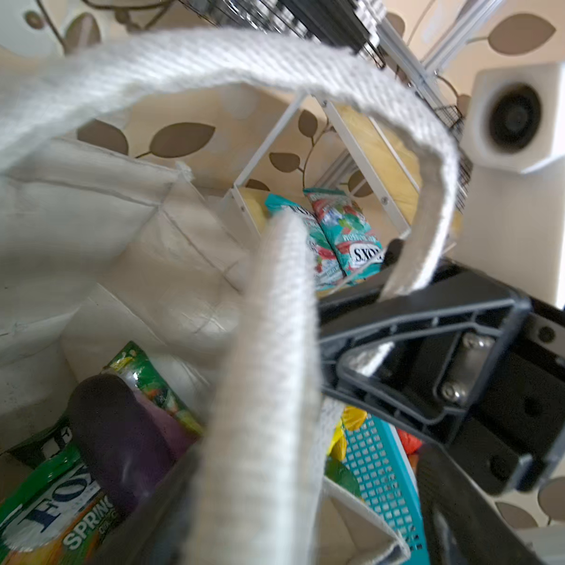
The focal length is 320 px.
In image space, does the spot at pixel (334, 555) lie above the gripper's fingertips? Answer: No.
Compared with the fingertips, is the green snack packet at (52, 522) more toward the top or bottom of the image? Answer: The green snack packet at (52, 522) is closer to the bottom edge than the fingertips.
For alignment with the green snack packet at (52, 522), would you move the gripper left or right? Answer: My answer: left.
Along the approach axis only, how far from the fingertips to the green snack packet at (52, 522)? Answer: Something like 6.7 centimeters.
